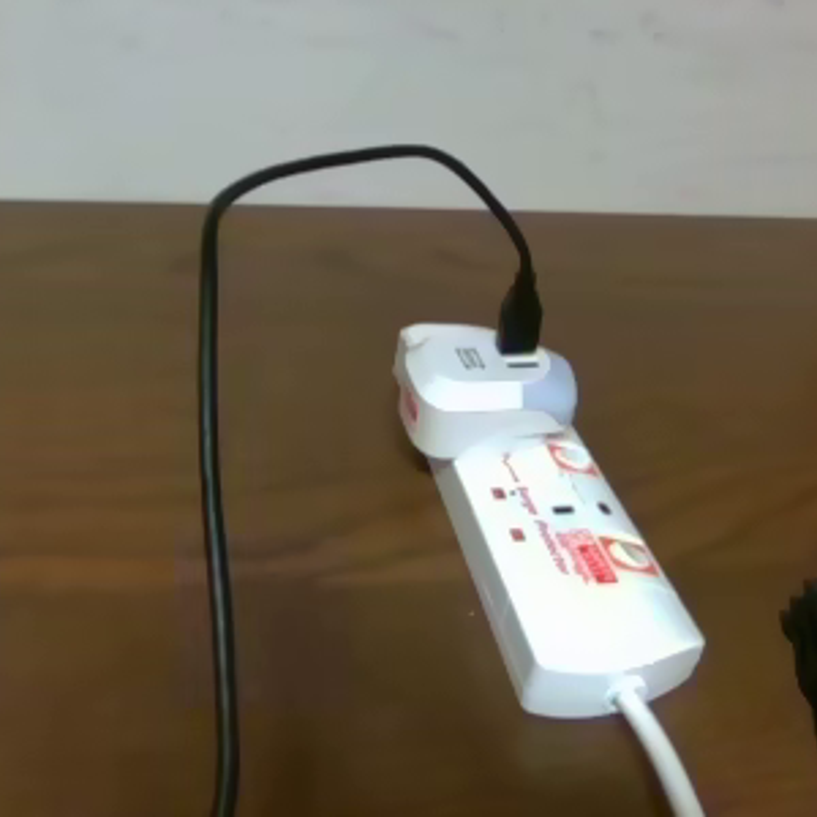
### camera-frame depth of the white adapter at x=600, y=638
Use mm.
280 mm from the camera.

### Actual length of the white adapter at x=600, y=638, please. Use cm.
I'd put the white adapter at x=600, y=638 at 15.3 cm.

